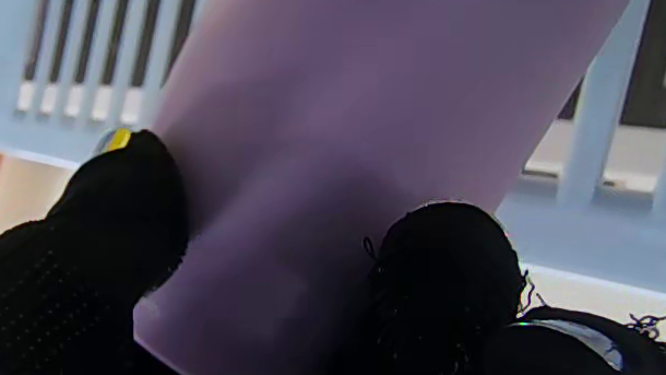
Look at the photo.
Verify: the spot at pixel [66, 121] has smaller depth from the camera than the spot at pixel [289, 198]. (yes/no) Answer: no
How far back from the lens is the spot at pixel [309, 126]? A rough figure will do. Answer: approximately 106 mm
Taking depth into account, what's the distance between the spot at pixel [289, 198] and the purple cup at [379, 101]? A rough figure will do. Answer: approximately 22 mm
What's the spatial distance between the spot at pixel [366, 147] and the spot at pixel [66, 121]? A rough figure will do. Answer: approximately 212 mm
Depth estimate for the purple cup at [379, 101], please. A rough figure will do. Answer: approximately 107 mm
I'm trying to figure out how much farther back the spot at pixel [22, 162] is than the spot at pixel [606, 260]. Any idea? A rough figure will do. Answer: approximately 381 mm
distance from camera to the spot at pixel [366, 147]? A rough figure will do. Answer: approximately 107 mm
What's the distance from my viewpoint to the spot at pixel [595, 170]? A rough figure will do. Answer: approximately 173 mm
